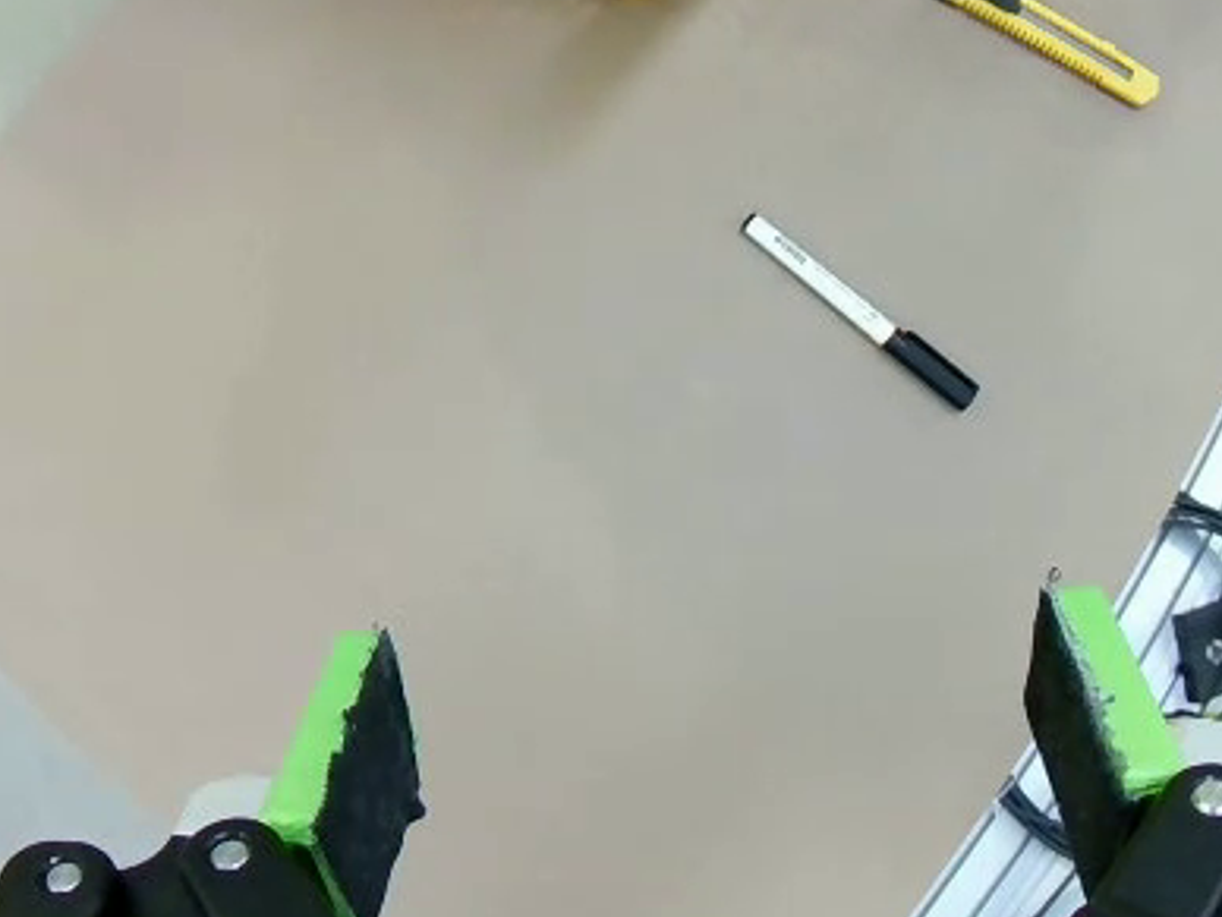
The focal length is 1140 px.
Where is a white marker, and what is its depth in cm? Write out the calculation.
Pixel: (933, 370)
Edges: (751, 221), (971, 400)
Size in pixels = √((971 − 751)² + (400 − 221)²) = 284 px
True size ≈ 13.4 cm
Distance = focal length × true size ÷ size in pixels = 1140 × 13.4 ÷ 284 = 53.8 cm
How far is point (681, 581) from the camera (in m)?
0.499
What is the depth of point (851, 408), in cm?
52.3
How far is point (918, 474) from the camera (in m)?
0.516
